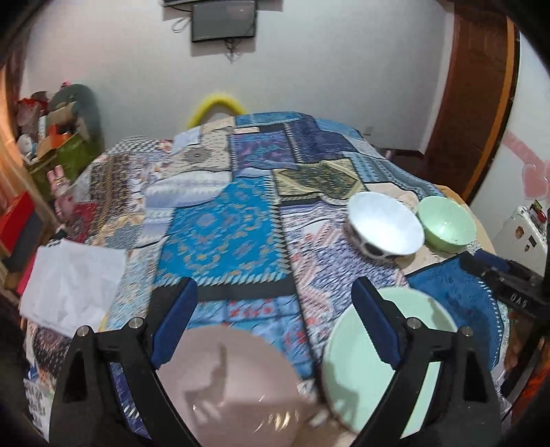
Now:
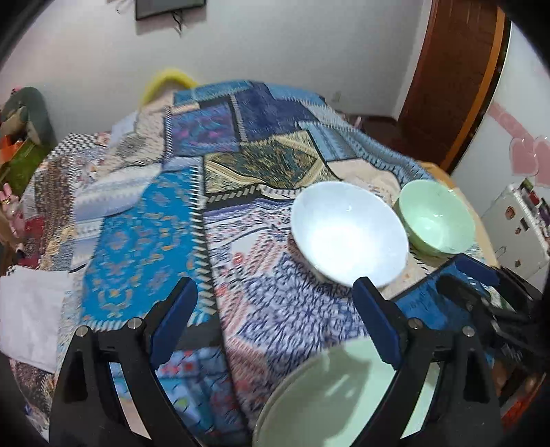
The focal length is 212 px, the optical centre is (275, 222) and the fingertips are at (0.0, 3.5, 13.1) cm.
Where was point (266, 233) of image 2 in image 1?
[327, 222]
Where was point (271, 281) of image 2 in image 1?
[333, 251]
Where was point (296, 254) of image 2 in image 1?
[348, 237]
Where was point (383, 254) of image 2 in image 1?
[407, 242]
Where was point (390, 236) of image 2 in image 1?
[413, 229]
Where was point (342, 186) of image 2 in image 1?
[379, 195]
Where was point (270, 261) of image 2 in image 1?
[331, 239]
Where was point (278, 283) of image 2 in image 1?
[338, 252]
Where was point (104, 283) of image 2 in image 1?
[191, 249]
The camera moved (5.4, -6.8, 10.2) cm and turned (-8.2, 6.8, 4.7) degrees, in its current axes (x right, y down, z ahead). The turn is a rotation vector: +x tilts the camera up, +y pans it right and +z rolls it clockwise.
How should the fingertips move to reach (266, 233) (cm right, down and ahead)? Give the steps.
In image 1: (327, 222)
Lens distortion: small
Without the rotation = (327, 222) rotated by (8.2, -6.8, -4.7) degrees = (300, 189)
Disparity in y = 189 - 233 = -44 px
Pixels from centre = 189 - 222 = -33 px
Depth = (focal length * move down - pixels from centre * move ahead) / disparity = (212 * (-6.8) - (-33) * 10.2) / (-44) = (-1441.6 - (-336.6)) / (-44) = -1105 / (-44) = 25.1 cm
Right of the camera = (x - centre x) * depth / focal length = (266 - 275) * 25.1 / 212 = -1.1 cm
Down from the camera = (y - centre y) * depth / focal length = (233 - 222) * 25.1 / 212 = 1.3 cm
From the fingertips = (right, down, depth) - fingertips = (-1.1, 1.3, 25.1) - (0.0, 3.5, 13.1) = (-1.1, -2.2, 12.0) cm
Between the fingers? no
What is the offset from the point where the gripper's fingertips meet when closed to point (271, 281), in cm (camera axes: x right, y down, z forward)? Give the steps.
In image 1: (333, 251)
Lens distortion: small
Without the rotation = (333, 251) rotated by (8.2, -6.8, -4.7) degrees = (307, 216)
Disparity in y = 216 - 281 = -65 px
Pixels from centre = 216 - 222 = -6 px
Depth = (focal length * move down - pixels from centre * move ahead) / disparity = (212 * (-6.8) - (-6) * 10.2) / (-65) = (-1441.6 - (-61.2)) / (-65) = -1380.4 / (-65) = 21.2 cm
Right of the camera ~ -0.4 cm
Down from the camera ~ 6.1 cm
From the fingertips = (right, down, depth) - fingertips = (-0.4, 6.1, 21.2) - (0.0, 3.5, 13.1) = (-0.4, 2.6, 8.1) cm
Between the fingers? no
